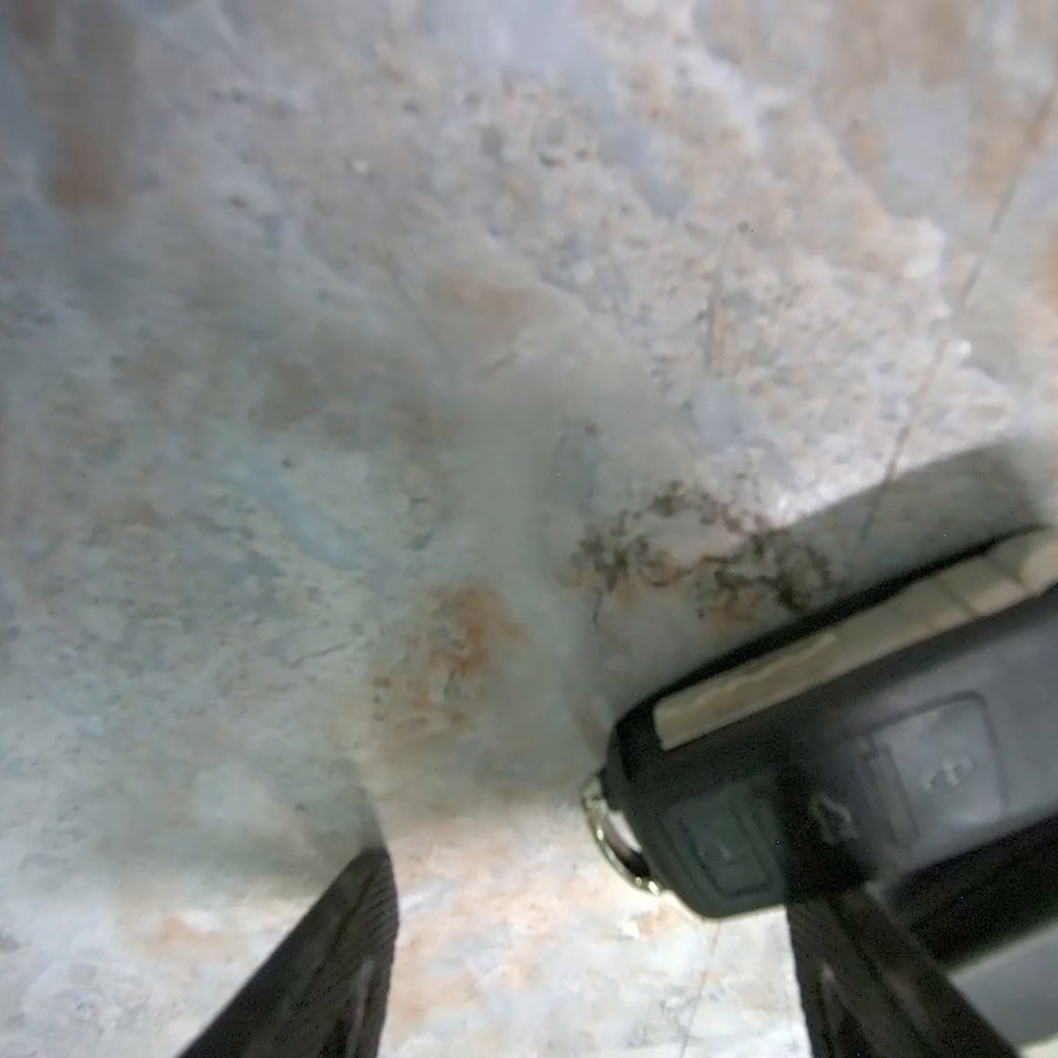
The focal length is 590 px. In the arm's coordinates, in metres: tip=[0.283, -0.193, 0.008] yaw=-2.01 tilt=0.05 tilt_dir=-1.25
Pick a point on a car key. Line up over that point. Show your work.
Car key: at (944, 696)
Going straight down, the gripper lands at: (591, 867)
Offset right in the picture: about 0.038 m
Offset up in the picture: about 0.044 m
Picture right, in the arm's axes = (cos(yaw), sin(yaw)) = (cos(-2.01), sin(-2.01)) = (-0.425, -0.905)
Picture up, in the arm's axes = (-sin(yaw), cos(yaw)) = (0.905, -0.425)
Move = offset right * picture right + offset up * picture up = 0.038 * (-0.425, -0.905) + 0.044 * (0.905, -0.425) = (0.024, -0.053) m
Goal = tip + move = (0.283, -0.193) + (0.024, -0.053) = (0.307, -0.246) m
Distance to move = sqrt(0.024^2 + (-0.053)^2) = 0.058 m
Lined up before moving (within 0.02 m)? 0.058 >= 0.02, so no
